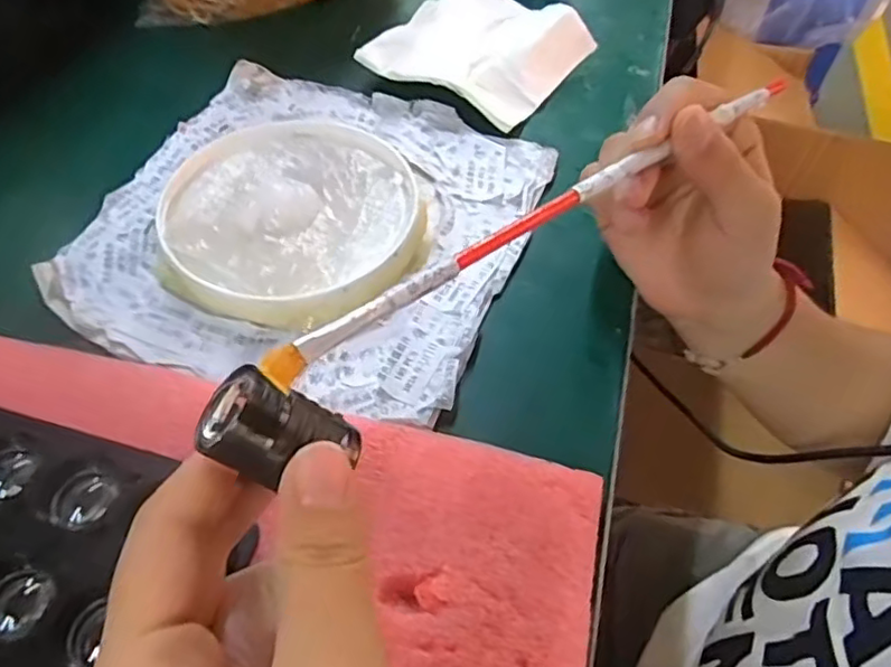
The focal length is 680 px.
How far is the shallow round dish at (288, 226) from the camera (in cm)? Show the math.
Opposite edges: (155, 224), (427, 224)
Actual size across the view: about 12.9 cm
Size in the image = 427 - 155 = 272 px
Depth = focal length * actual size / size in the image = 680 * 12.9 / 272 = 32.2 cm
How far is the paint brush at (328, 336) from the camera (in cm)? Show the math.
Opposite edges: (270, 382), (772, 83)
Actual size across the view: about 18.8 cm
Size in the image = sqrt((772 - 270)^2 + (382 - 83)^2) = 584 px
Depth = focal length * actual size / size in the image = 680 * 18.8 / 584 = 21.9 cm
